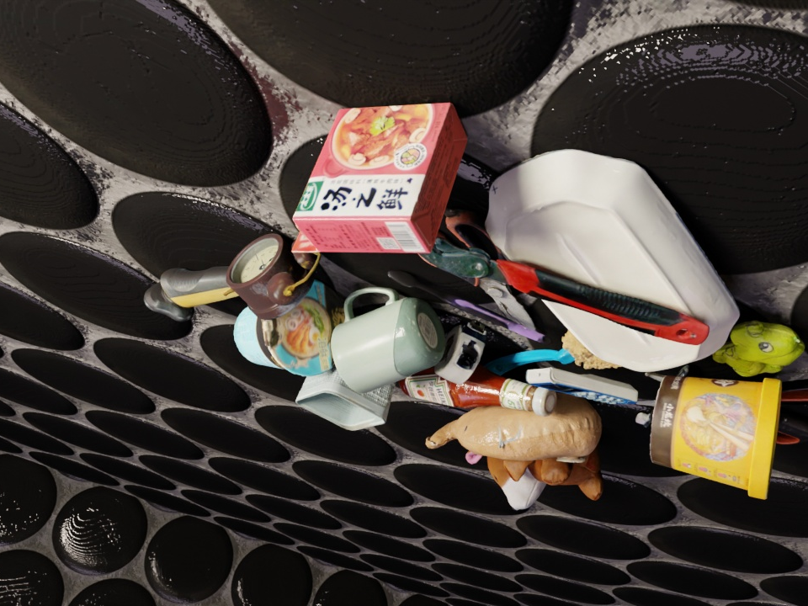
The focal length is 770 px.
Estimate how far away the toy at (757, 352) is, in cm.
75.1
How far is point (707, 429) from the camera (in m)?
0.72
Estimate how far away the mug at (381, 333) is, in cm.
86.3
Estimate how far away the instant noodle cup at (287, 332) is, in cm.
91.5
